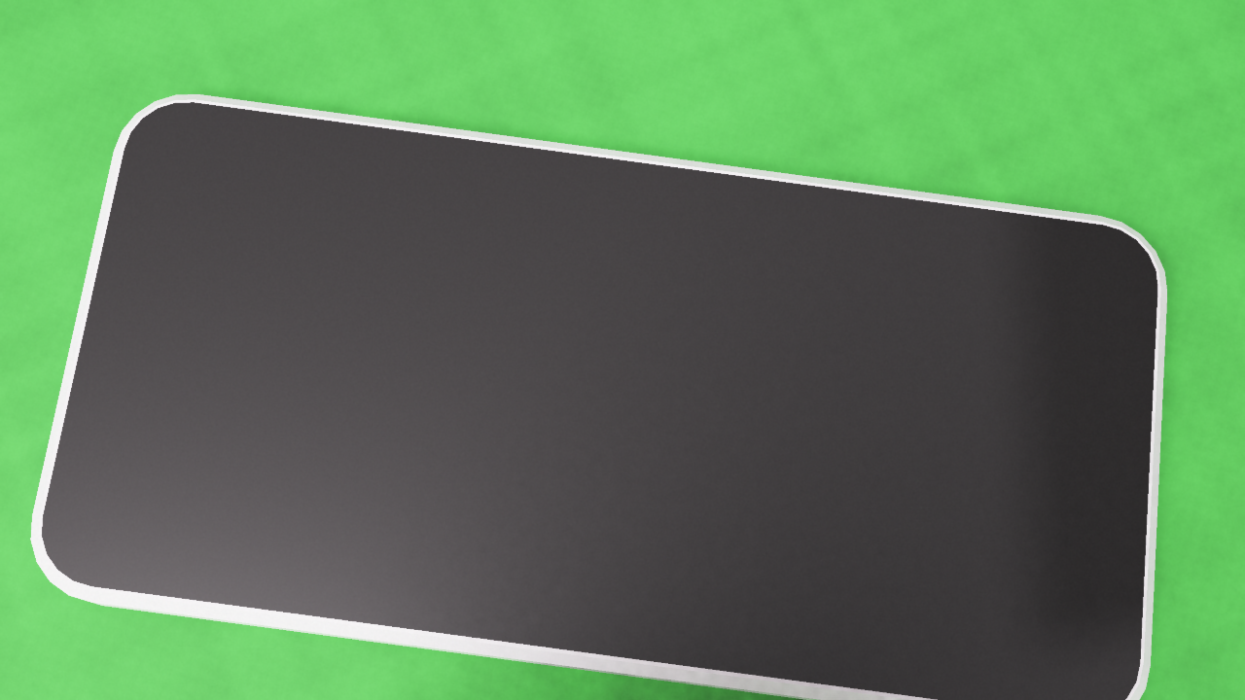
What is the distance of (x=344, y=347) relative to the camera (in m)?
0.23

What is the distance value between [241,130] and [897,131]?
0.10 meters

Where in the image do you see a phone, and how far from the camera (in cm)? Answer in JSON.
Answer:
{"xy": [610, 411], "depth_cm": 22.5}

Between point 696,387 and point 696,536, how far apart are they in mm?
21

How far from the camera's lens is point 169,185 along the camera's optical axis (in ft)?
0.76

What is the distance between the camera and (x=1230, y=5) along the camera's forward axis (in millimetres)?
253

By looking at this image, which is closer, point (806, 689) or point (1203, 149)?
point (806, 689)

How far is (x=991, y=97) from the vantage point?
248 millimetres

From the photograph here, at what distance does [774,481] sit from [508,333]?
0.04 metres

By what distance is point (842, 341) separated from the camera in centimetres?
22.9

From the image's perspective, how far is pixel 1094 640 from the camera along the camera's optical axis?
219 mm

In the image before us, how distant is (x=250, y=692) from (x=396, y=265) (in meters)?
0.06

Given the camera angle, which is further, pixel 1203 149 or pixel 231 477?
pixel 1203 149

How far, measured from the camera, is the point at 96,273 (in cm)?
22.7

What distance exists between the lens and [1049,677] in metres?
0.22

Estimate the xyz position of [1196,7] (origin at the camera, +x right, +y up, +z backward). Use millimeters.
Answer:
(91, 55, -253)

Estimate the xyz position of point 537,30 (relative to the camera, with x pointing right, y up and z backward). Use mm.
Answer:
(-13, 50, -248)
